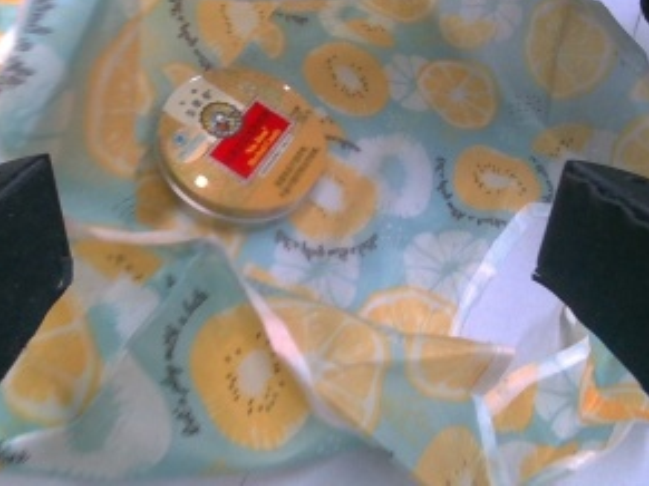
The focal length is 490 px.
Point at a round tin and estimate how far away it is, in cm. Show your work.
Location: (244, 146)
Edges: (180, 86), (295, 202)
Span in the image = sqrt((295 - 180)^2 + (202 - 86)^2) = 163 px
True span: about 6.9 cm
Depth = focal length * true span / span in the image = 490 * 6.9 / 163 = 20.7 cm
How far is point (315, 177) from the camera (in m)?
0.199
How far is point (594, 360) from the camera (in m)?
0.211
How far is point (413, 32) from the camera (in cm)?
28.4
